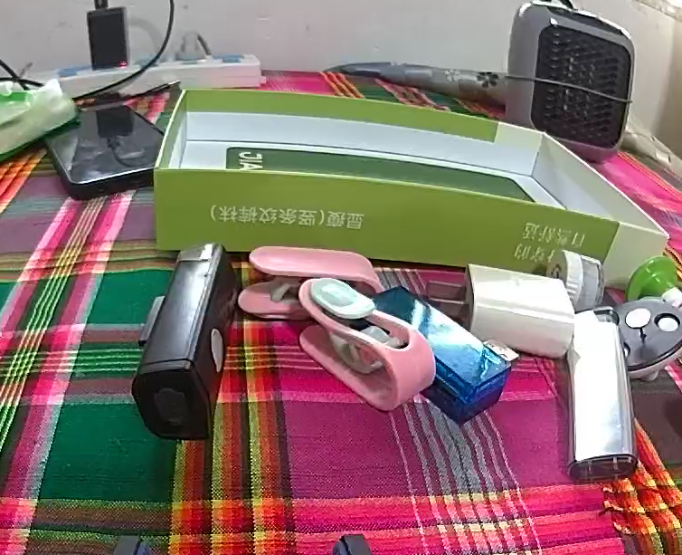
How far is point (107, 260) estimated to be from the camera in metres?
0.220

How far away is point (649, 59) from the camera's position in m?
0.689

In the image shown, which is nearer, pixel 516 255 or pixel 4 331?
pixel 4 331

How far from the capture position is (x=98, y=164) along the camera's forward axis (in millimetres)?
297

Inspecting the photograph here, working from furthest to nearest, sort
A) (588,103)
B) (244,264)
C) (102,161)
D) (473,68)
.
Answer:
(473,68)
(588,103)
(102,161)
(244,264)

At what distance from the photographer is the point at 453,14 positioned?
2.108 ft

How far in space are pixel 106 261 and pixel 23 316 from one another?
0.046 metres

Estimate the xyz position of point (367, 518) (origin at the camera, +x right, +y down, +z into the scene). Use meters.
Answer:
(0.008, 0.058, 0.128)

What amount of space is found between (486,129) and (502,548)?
0.944 ft

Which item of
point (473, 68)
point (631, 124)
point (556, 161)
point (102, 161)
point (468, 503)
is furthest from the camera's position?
point (473, 68)

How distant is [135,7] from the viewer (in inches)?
23.00

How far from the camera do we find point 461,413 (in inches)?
6.25

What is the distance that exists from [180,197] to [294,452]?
0.107 m

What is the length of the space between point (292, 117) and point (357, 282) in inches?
6.99

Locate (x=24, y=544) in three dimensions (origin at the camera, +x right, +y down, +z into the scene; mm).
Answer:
(-74, 61, 105)

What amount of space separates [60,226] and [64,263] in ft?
0.135

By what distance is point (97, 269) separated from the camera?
0.214m

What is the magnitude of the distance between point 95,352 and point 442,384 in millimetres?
111

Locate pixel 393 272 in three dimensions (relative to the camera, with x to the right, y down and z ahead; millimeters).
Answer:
(22, -3, 233)

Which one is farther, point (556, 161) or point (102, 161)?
point (556, 161)

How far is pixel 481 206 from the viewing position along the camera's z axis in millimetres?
220

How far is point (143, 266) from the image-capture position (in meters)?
0.218

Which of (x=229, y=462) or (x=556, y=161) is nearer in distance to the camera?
(x=229, y=462)
